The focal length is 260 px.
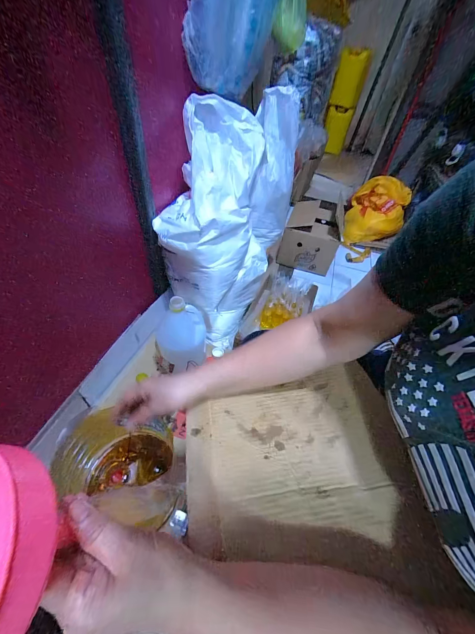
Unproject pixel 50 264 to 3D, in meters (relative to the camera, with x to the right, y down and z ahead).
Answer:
(-0.518, -0.146, 0.710)

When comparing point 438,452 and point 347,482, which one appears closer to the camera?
point 438,452

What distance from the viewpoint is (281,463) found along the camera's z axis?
324 millimetres

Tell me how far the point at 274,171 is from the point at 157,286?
572mm

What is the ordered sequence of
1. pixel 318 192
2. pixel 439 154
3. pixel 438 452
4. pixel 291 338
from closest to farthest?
1. pixel 438 452
2. pixel 291 338
3. pixel 439 154
4. pixel 318 192

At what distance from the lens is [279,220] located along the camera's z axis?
1053 mm

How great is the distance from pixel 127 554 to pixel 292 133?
1069 millimetres

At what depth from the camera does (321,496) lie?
0.978 feet

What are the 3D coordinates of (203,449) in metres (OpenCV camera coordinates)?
(-0.045, 0.177, 0.343)

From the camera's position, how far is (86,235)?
2.325 feet

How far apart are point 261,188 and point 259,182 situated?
24 mm

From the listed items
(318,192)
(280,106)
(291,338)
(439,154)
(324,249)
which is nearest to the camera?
(291,338)

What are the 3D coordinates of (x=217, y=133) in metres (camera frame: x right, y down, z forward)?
(-0.063, -0.577, 0.806)

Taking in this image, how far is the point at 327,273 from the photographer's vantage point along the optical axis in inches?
48.91

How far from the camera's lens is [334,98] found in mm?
2115

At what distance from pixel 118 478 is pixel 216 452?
1.270ft

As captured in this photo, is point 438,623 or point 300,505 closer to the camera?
point 438,623

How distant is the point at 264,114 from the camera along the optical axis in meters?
0.784

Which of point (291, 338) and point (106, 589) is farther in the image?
point (291, 338)

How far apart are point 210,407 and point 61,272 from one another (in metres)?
0.639

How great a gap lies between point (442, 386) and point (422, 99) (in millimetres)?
1777

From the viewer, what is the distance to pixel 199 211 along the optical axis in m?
0.653

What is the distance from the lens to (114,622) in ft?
0.544
